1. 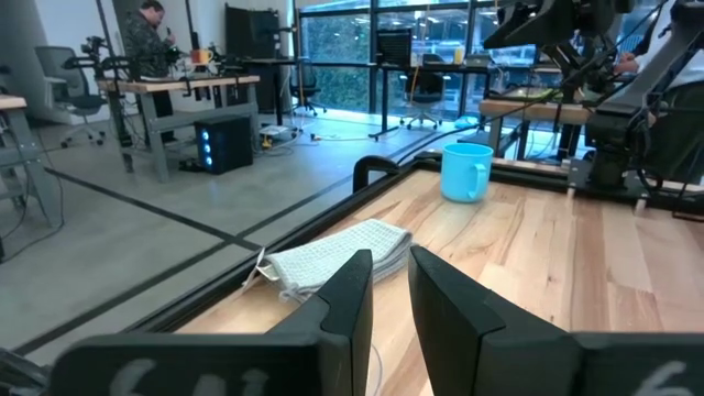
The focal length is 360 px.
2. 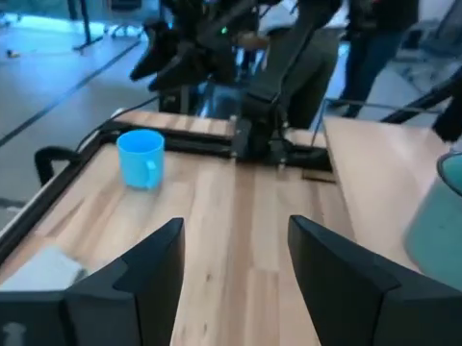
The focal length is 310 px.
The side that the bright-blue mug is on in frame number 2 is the left.
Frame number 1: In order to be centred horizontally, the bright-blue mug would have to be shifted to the left.
